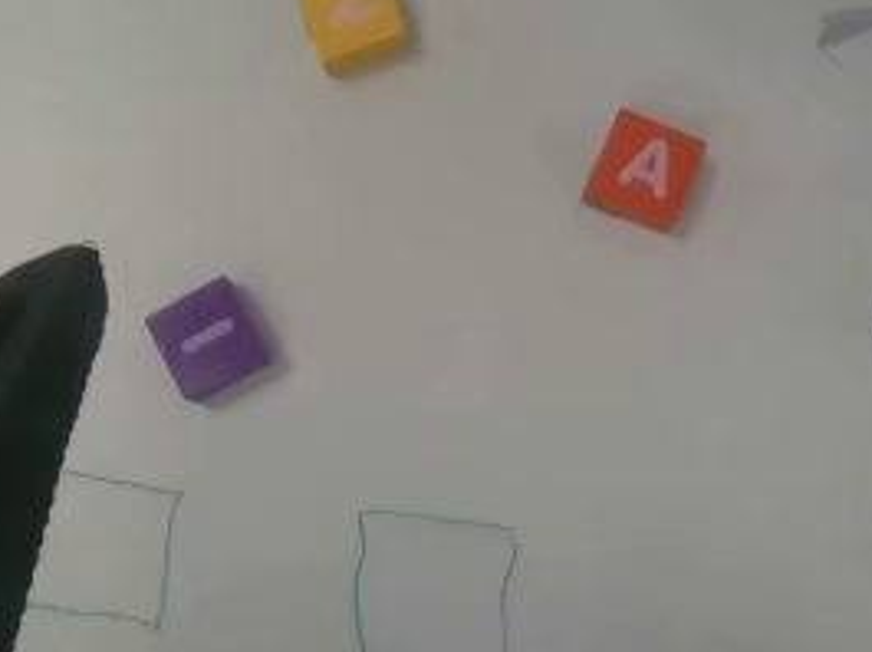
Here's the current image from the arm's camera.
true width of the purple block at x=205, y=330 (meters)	0.03
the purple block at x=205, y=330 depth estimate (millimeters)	337
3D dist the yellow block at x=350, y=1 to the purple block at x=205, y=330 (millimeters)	117
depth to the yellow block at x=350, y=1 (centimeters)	35
